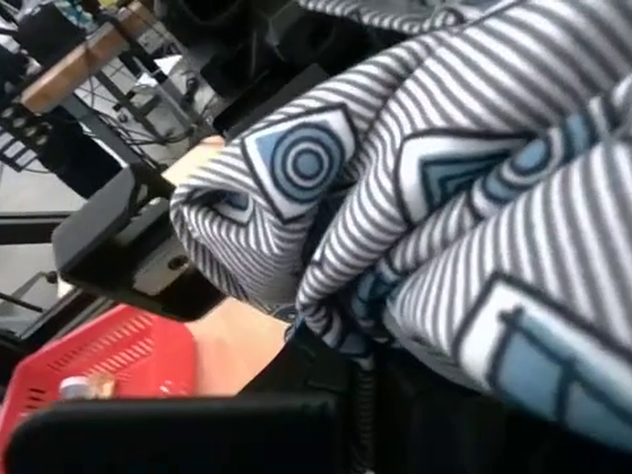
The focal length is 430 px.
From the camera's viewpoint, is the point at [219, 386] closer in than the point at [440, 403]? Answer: no
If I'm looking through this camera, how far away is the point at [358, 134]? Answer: 0.073 m
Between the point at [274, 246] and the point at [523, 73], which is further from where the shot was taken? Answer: the point at [274, 246]
